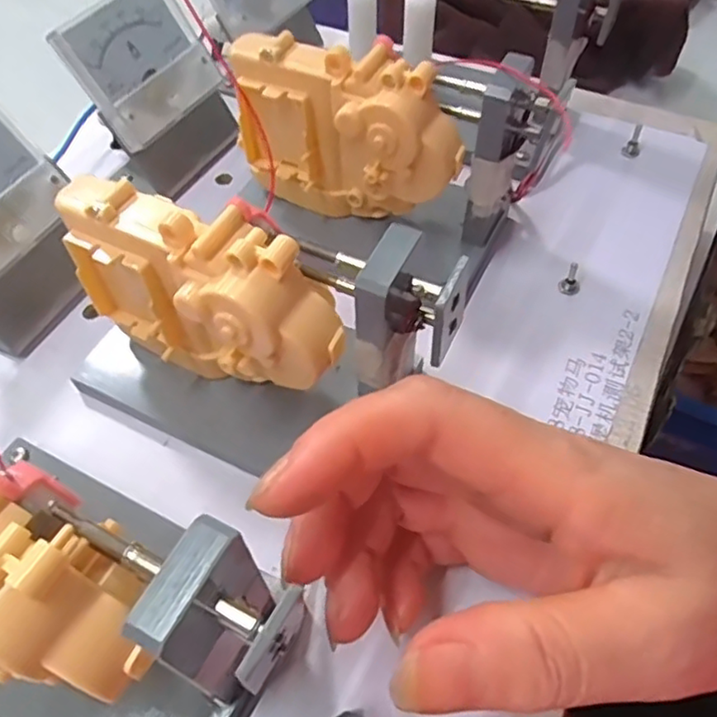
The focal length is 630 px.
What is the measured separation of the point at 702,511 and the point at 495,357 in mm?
119

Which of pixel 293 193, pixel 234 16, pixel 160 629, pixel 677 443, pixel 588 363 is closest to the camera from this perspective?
pixel 160 629

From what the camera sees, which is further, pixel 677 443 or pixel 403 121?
pixel 677 443

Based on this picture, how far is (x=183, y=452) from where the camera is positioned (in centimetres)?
23.7

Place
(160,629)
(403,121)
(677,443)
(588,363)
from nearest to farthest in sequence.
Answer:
1. (160,629)
2. (403,121)
3. (588,363)
4. (677,443)

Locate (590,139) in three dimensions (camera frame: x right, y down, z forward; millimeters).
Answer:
(125, -118, 340)

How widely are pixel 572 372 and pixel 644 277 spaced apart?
0.064 meters

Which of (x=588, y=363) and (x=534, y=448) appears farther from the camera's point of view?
(x=588, y=363)

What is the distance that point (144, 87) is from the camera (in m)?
0.294

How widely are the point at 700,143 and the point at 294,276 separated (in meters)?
0.260

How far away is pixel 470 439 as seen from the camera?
0.476 feet

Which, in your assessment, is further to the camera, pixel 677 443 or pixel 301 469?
pixel 677 443

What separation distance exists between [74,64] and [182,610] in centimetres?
24.3

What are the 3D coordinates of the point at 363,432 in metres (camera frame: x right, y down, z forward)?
(0.001, 0.016, 0.140)

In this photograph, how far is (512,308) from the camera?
274 millimetres

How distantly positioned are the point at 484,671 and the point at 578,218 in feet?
0.763

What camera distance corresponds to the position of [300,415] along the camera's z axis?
23.8 centimetres

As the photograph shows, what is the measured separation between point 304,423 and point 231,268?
0.076 m

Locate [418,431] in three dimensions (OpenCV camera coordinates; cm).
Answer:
(1.4, 1.7, 14.4)

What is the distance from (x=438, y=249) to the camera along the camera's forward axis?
0.941 ft

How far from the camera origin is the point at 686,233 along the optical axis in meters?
0.294

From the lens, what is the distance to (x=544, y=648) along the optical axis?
130 millimetres

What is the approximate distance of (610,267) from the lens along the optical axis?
283 millimetres
